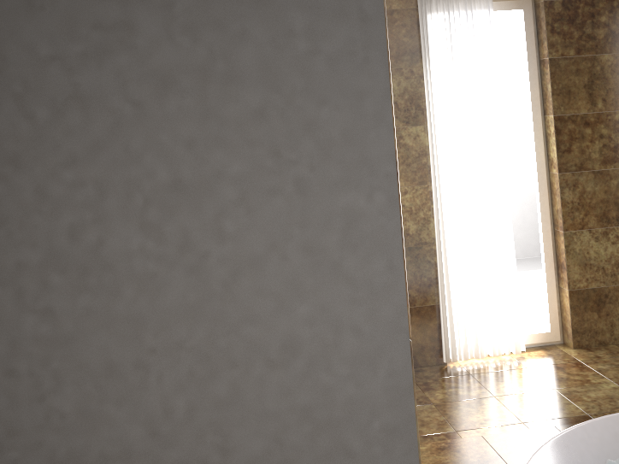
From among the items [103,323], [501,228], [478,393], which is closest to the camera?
[103,323]

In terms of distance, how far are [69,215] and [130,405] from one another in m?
0.13

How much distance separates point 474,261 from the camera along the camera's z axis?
458cm

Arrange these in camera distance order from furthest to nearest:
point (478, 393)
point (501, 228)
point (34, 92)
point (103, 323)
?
point (501, 228)
point (478, 393)
point (103, 323)
point (34, 92)

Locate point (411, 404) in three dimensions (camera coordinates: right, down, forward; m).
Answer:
(0.07, 0.12, 0.56)

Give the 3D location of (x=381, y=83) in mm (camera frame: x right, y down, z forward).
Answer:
(52, -105, 519)

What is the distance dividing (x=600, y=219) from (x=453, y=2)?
64.0 inches

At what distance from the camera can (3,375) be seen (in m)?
0.51

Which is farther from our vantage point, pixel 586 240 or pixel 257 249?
pixel 586 240

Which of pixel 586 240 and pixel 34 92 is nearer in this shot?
pixel 34 92

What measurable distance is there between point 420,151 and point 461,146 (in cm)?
25

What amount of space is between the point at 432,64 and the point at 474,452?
2.17 metres

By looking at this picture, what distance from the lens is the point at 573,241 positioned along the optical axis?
471 centimetres

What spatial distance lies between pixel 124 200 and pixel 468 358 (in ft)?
14.3

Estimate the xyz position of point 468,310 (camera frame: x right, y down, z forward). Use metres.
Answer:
(0.94, 0.45, 4.62)

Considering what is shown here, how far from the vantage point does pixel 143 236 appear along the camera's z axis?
20.1 inches

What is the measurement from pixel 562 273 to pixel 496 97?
1180 millimetres

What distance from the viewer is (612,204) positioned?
4724 mm

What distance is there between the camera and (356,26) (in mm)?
510

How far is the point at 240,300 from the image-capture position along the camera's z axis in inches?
20.7

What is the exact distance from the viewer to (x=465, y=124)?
14.7 ft

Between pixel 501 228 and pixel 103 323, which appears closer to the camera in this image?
pixel 103 323

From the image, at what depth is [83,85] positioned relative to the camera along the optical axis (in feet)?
1.60
